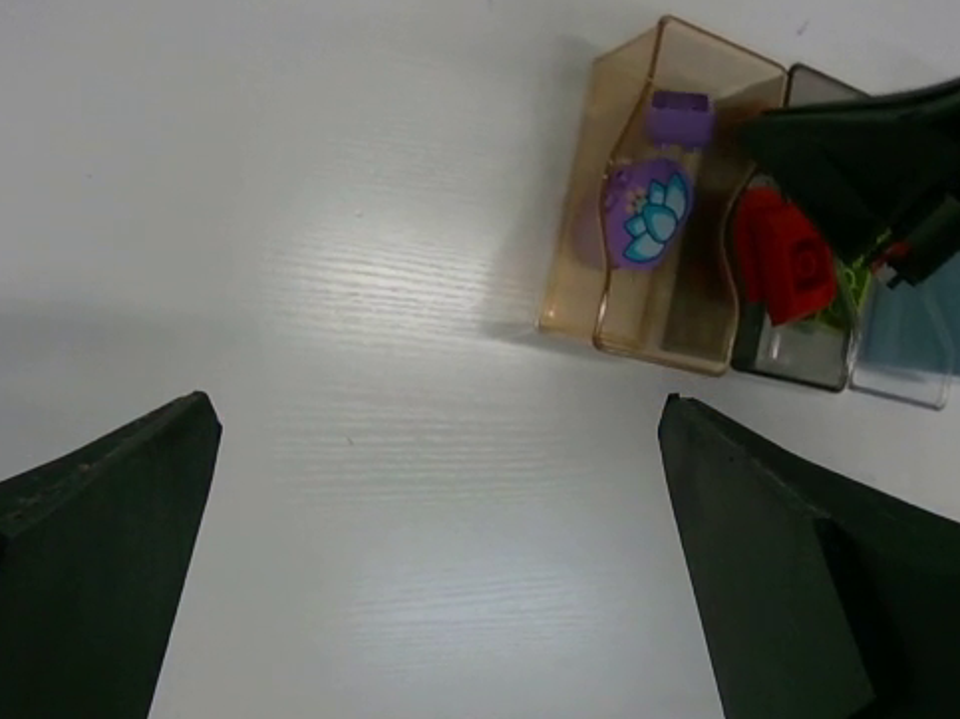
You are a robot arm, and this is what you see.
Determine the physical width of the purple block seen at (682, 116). 1.1 inches
